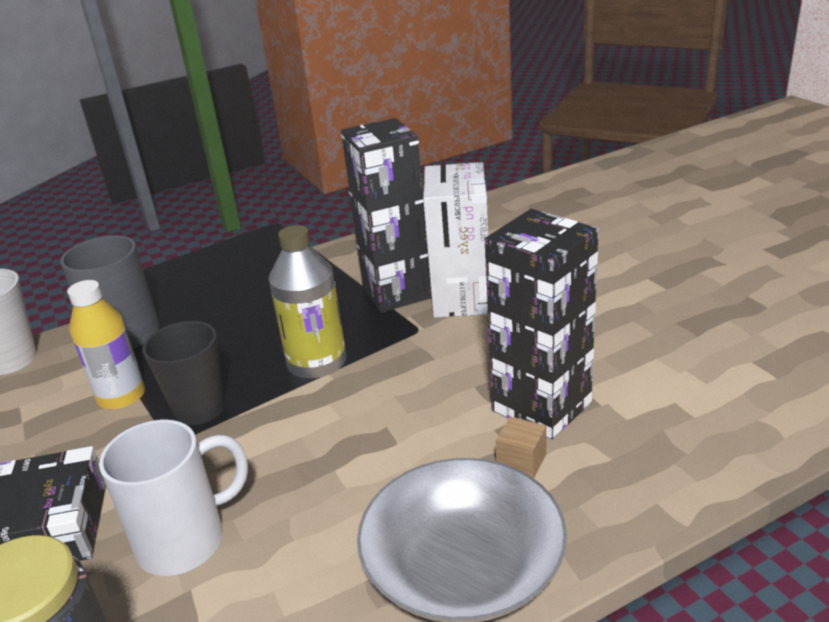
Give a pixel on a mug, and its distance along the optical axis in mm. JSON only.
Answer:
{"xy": [116, 281], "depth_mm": 929}

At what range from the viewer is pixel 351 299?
3.372 ft

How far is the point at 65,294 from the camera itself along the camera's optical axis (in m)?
2.720

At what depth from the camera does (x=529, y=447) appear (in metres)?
0.725

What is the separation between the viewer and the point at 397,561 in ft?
2.180

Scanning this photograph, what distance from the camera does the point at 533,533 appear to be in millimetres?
671

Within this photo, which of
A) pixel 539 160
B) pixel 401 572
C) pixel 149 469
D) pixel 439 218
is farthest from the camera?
pixel 539 160

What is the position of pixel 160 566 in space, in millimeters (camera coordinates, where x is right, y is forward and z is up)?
(-210, 677, -211)

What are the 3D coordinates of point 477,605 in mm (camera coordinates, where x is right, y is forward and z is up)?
(48, 628, -225)

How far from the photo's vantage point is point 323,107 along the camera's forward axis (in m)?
3.047

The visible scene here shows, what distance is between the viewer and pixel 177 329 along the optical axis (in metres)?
0.849

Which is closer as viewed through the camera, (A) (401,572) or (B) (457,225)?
(A) (401,572)

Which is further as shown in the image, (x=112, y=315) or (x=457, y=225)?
(x=457, y=225)

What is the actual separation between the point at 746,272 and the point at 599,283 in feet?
0.587

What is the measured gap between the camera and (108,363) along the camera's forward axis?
0.850 m

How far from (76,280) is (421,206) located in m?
0.398

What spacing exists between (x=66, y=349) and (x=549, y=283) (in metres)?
0.614

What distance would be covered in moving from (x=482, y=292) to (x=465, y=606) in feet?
1.354
